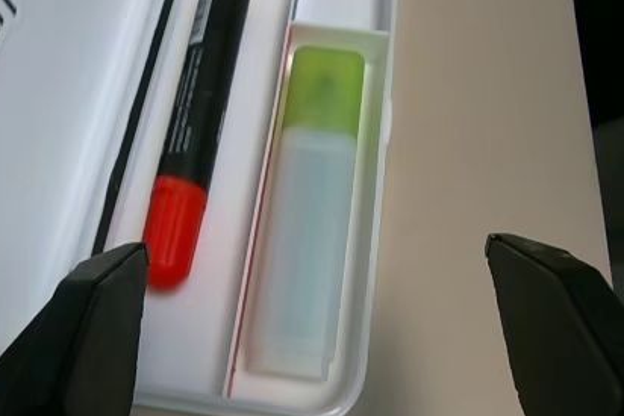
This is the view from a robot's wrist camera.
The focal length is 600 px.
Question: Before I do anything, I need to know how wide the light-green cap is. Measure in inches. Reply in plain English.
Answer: Maybe 1.0 inches.

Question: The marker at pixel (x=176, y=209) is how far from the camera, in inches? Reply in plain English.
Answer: I'd say 7.1 inches.

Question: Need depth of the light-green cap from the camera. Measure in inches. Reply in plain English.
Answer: Depth: 7.9 inches.

